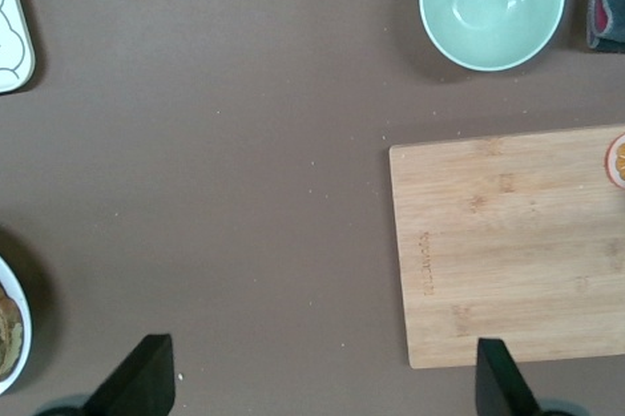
[INFO] the cutting board at (521, 247) distance from fingertips: 15 inches
